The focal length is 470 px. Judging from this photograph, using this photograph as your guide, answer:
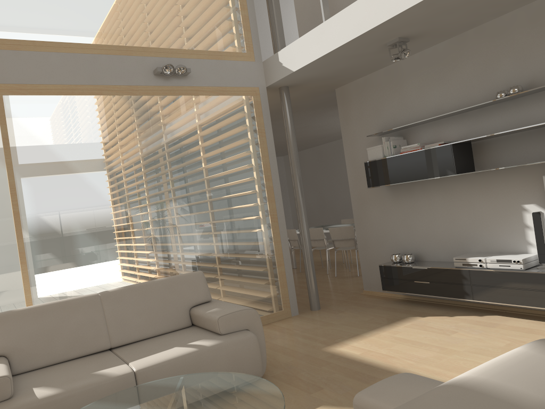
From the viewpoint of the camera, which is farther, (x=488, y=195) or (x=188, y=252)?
(x=188, y=252)

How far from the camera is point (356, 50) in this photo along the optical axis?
4632 mm

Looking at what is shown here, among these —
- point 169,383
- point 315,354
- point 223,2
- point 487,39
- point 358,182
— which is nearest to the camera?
point 169,383

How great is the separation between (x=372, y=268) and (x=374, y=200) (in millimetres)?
876

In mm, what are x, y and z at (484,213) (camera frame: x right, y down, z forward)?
(2057, 91, 4590)

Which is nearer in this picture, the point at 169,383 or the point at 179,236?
the point at 169,383

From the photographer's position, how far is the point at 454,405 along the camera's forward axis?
1040 millimetres

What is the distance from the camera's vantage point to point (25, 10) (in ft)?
13.9

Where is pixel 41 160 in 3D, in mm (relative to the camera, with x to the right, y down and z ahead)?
(-2067, -393, 4228)

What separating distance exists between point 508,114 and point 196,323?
3300 millimetres

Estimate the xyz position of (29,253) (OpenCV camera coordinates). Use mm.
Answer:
(-2120, 425, 4119)

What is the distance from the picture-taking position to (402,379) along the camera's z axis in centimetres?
185

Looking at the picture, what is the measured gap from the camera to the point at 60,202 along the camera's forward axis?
4.28m

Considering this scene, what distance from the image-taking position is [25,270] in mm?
4090

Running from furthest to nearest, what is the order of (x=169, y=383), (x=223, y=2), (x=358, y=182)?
1. (x=358, y=182)
2. (x=223, y=2)
3. (x=169, y=383)

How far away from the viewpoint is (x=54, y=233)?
424 cm

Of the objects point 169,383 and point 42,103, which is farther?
point 42,103

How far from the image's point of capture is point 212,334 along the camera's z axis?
3540 millimetres

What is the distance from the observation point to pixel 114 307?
363 centimetres

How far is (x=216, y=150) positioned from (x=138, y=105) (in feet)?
3.10

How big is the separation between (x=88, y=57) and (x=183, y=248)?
2.07m

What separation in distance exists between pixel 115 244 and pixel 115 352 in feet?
4.34

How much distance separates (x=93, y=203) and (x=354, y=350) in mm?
2714
